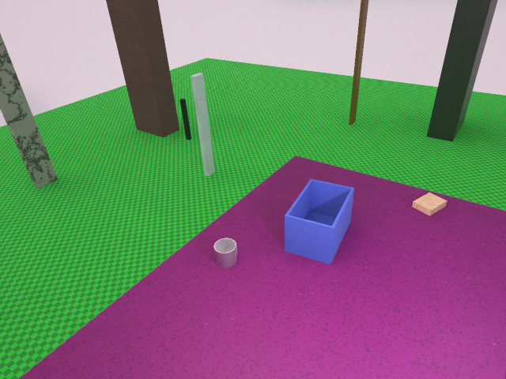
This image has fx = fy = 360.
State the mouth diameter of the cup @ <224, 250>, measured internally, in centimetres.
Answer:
5.1
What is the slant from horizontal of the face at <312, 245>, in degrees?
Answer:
90
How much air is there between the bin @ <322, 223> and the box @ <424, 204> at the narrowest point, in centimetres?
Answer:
20.0
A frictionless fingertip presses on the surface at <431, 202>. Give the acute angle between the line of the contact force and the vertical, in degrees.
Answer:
0
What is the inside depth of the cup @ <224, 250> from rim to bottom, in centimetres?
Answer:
4.5
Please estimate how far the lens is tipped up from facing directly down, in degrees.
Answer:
57
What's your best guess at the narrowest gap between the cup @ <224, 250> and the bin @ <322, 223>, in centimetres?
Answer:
12.1
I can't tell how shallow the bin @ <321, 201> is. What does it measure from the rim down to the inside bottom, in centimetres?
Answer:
10.6
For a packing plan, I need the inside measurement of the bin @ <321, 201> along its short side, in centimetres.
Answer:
10.6
